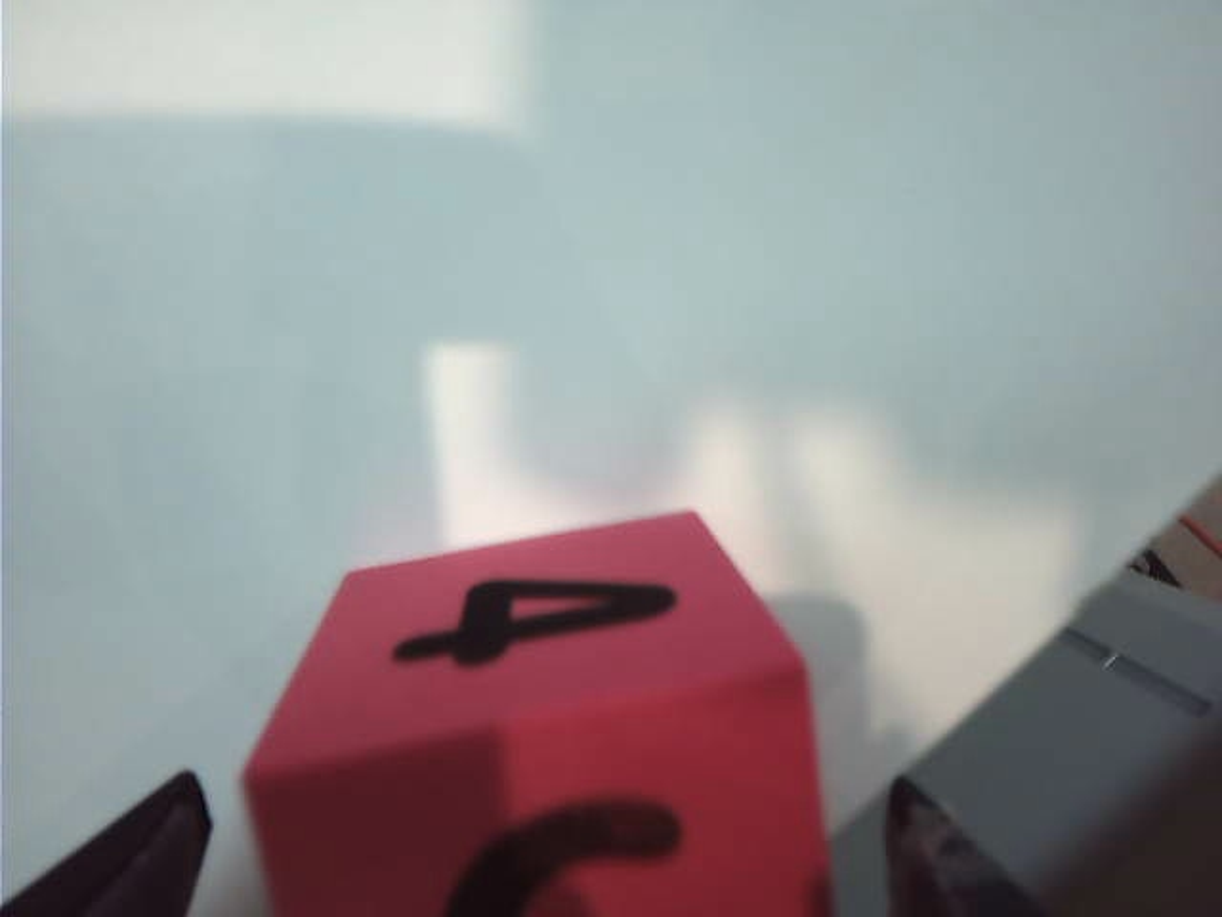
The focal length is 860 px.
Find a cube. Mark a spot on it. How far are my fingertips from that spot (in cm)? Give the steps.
Where the fingertips would meet: at (542, 808), depth ~ 9.5 cm
Cube: at (545, 734), depth ~ 7.8 cm
Forward = object depth - fingertip depth = 7.8 - 9.5 = -1.7 cm
Right of the fingertips ~ 0.2 cm
Down from the fingertips ~ -1.3 cm
Distance = sqrt(forward**2 + right**2 + down**2) = sqrt((-1.7)**2 + 0.2**2 + (-1.3)**2) = 2.1 cm
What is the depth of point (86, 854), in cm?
7.9
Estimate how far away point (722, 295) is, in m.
0.122
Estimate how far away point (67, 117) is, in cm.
10.7
